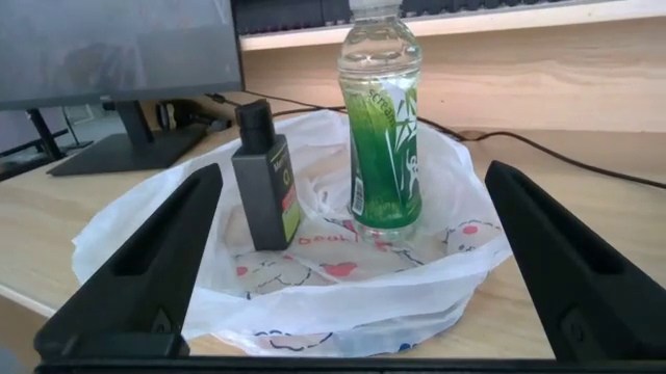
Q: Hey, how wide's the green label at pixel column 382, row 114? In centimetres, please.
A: 5.8 centimetres
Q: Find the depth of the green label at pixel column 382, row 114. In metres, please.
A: 0.273 metres
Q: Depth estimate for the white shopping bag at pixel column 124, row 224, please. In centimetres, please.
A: 27.3 centimetres
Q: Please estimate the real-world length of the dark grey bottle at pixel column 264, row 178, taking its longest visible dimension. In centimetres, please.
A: 14.1 centimetres
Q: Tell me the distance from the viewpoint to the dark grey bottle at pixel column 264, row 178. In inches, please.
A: 11.9 inches
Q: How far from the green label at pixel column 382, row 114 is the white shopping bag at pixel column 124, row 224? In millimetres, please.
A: 224 millimetres
